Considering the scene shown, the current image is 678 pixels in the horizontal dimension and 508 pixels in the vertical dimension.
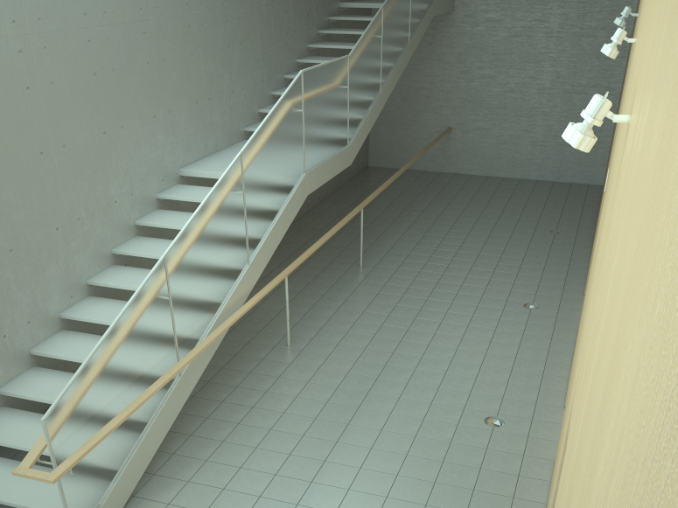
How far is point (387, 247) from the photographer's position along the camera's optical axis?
1153cm

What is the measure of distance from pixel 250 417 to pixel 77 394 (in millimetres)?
2194

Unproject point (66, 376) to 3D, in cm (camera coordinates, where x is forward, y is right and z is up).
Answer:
(662, -244, -108)

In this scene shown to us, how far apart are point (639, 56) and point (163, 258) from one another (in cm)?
381

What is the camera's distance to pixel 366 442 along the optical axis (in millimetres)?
6444

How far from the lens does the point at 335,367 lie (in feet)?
25.7

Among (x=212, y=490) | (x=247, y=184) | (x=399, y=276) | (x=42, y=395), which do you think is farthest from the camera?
(x=399, y=276)

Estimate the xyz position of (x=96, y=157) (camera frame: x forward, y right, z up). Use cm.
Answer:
(766, -233, 88)

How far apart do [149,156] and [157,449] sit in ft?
12.1

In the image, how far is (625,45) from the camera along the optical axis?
46.9 feet

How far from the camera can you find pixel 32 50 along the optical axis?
22.3 ft

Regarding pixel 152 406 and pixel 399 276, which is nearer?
pixel 152 406

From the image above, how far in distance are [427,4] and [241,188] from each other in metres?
7.16

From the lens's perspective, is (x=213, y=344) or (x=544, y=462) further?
(x=213, y=344)

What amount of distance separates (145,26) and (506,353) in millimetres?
5009

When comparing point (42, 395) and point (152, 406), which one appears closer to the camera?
point (152, 406)

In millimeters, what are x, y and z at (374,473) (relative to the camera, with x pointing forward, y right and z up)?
(5999, 301, -1800)

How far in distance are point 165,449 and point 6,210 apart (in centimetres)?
237

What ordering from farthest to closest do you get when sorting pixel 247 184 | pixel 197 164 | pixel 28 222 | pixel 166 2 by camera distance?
pixel 197 164 > pixel 166 2 > pixel 247 184 > pixel 28 222

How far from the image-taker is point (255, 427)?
6686 mm

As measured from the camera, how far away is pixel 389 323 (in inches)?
351

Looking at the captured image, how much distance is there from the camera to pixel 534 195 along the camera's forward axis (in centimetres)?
1434

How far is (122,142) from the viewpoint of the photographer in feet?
26.4
